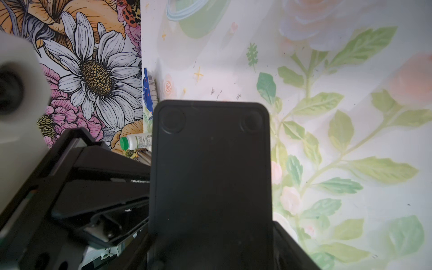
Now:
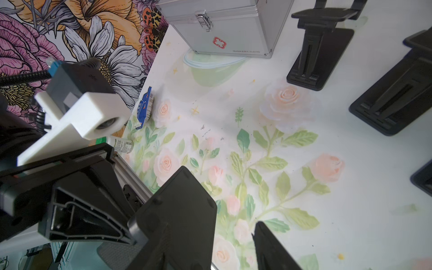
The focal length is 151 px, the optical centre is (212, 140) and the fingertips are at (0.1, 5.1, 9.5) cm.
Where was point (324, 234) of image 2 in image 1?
[428, 186]
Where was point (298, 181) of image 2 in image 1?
[366, 118]
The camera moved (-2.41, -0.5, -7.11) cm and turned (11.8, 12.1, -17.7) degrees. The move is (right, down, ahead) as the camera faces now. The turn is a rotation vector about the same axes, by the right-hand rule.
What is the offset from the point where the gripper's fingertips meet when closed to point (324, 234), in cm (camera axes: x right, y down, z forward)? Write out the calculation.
Match in image 1: (428, 186)
Lens distortion: small, but non-square pixels can throw off triangulation
Depth by eye ≈ 25.0 cm
Right of the camera ≈ 18.7 cm
Down from the camera ≈ 14.5 cm
From the fingertips = (right, down, depth) − fingertips = (18.7, 14.5, 25.0) − (0.1, 5.1, 9.5) = (18.6, 9.4, 15.5) cm
If I closed now, would that point be between the fingertips? no
